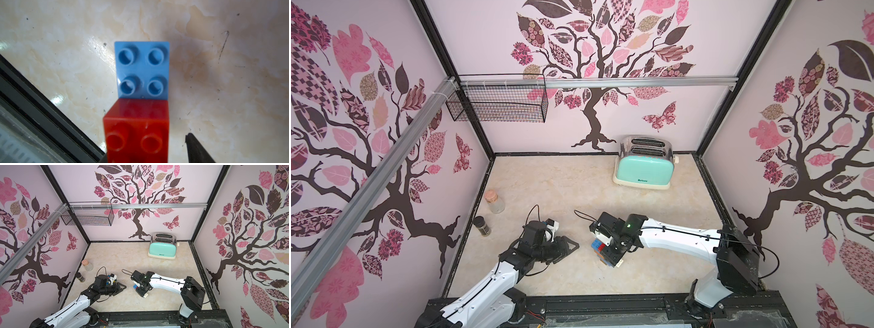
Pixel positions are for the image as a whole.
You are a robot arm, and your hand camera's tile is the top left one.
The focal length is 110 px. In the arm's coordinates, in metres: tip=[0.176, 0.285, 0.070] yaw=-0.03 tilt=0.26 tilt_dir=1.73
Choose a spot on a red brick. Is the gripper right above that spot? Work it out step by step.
Red brick: at (137, 123)
Where the gripper would land: (160, 107)
Gap right in the image: about -0.008 m
Gap up in the image: about 0.038 m (measured in the arm's xy plane; from this camera angle, the point appears below the landing spot)
Image right, in the arm's axes = (cos(yaw), sin(yaw)) = (cos(-0.03), sin(-0.03)) = (1.000, -0.030)
Image up, in the arm's axes = (-sin(yaw), cos(yaw)) = (0.030, 1.000)
Move = gap right * image right + gap up * image up = -0.008 * (1.000, -0.030) + 0.038 * (0.030, 1.000) = (-0.007, 0.038) m
Goal = tip + move = (0.176, 0.285) + (-0.007, 0.038) = (0.169, 0.323) m
Length of the move = sqrt((-0.007)^2 + 0.038^2) = 0.039 m
Lined up (within 0.02 m)? 0.039 >= 0.02, so no
